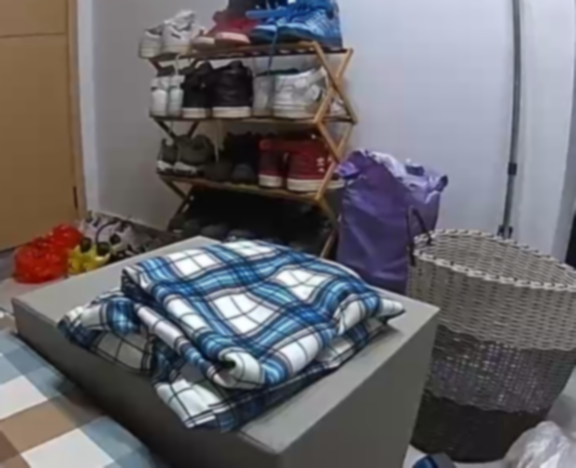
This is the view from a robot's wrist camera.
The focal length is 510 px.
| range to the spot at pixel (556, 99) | 111 cm |
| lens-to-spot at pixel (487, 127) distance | 125 cm |
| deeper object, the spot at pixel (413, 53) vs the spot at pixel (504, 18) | the spot at pixel (413, 53) |
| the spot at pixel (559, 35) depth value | 107 cm |
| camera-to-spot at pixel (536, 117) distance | 115 cm |
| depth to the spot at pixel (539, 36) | 111 cm |
